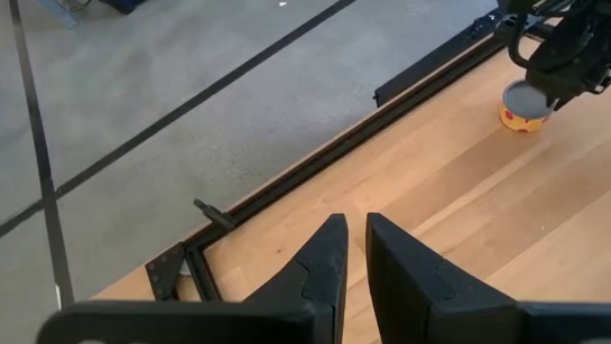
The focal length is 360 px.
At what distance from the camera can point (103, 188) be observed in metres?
1.835

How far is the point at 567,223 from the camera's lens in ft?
1.354

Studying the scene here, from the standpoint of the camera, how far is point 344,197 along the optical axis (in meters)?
0.508

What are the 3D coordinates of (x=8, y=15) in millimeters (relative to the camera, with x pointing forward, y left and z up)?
(3014, 2428, 1285)

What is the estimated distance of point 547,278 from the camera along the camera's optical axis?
394 millimetres

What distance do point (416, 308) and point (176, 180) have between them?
177.5cm

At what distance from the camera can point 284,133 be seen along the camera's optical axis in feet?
5.516

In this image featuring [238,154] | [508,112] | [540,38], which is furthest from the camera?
[238,154]

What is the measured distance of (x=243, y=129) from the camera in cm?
176.3

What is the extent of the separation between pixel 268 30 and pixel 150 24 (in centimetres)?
90.4

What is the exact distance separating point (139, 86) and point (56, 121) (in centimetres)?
55.7

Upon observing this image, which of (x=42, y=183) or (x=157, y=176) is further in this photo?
(x=42, y=183)

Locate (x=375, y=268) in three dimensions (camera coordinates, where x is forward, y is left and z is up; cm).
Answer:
(9.1, -1.8, -2.4)

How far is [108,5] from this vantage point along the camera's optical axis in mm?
2601

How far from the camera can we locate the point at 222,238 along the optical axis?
53.4 cm

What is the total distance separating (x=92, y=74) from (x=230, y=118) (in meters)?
1.155

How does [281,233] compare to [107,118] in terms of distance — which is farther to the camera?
[107,118]

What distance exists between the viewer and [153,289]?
0.503 meters

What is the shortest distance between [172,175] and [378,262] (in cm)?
178.5

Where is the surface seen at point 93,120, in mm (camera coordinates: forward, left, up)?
(2109, 1214, 297)

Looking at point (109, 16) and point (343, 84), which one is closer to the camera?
point (343, 84)

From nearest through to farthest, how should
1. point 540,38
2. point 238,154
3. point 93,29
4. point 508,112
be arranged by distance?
point 540,38
point 508,112
point 238,154
point 93,29

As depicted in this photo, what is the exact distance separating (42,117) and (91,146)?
1.807 feet
